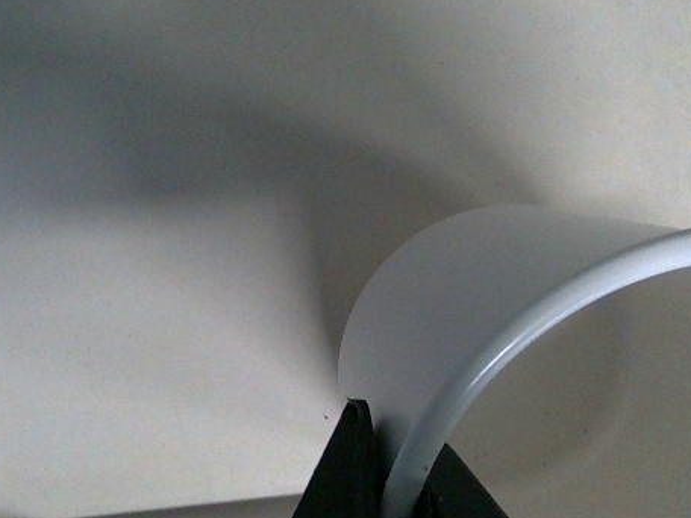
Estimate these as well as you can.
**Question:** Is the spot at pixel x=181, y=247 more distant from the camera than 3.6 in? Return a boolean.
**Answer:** true

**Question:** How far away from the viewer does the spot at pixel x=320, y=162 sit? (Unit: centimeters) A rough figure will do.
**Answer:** 17 cm

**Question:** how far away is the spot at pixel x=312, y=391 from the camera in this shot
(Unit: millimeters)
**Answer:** 165 mm

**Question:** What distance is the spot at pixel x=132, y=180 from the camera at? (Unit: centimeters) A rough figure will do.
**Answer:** 16 cm

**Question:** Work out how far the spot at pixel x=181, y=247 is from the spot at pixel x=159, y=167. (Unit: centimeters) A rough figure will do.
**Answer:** 2 cm

